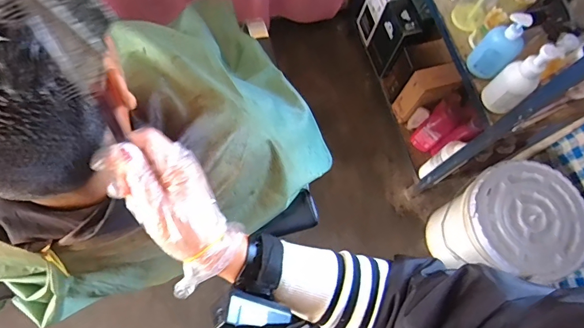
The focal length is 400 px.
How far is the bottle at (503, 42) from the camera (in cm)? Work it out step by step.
Edge pixels: (531, 14), (471, 74)
True size ≈ 20.1 cm
Apparent size = sqrt((531 - 471)^2 + (74 - 14)^2) = 85 px
Distance from the camera = focal length * true size / apparent size = 400 * 20.1 / 85 = 94.6 cm
